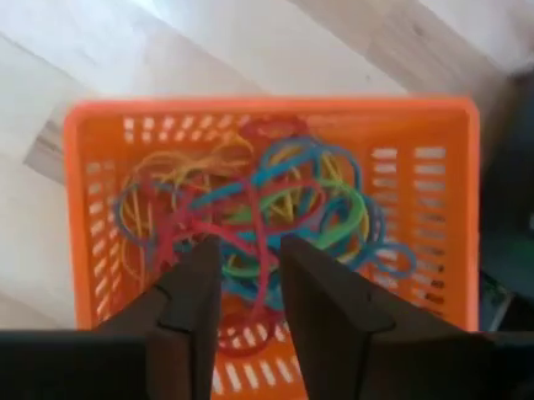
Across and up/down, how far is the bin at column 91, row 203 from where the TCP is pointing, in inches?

left: 2.0 in, up: 0.0 in

